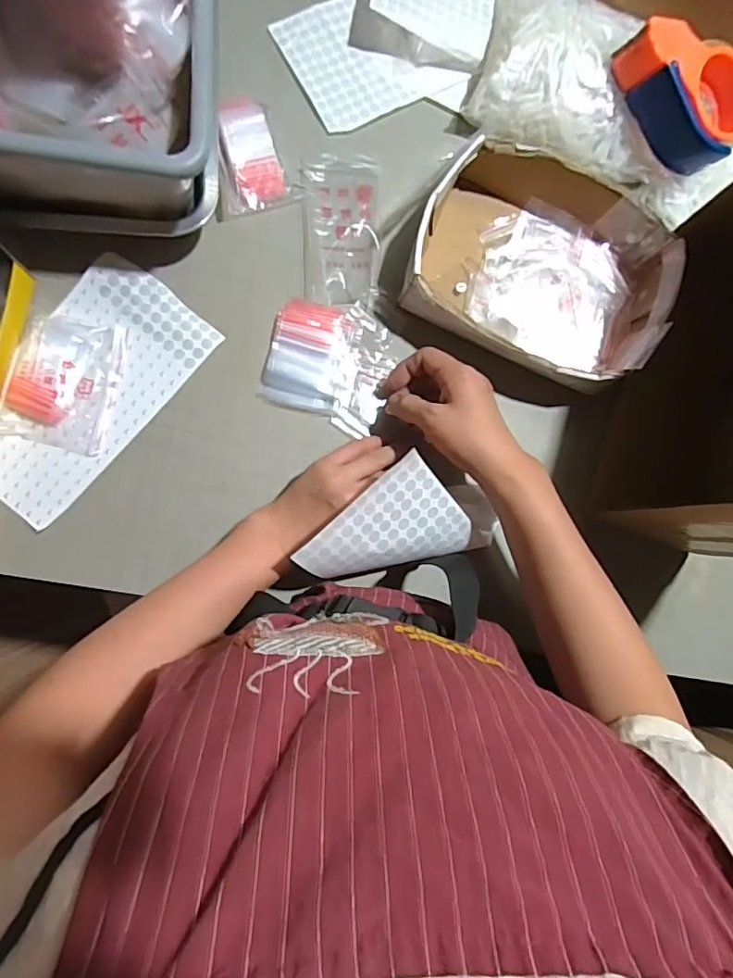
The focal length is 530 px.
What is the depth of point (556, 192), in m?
0.47
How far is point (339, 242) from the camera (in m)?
0.50
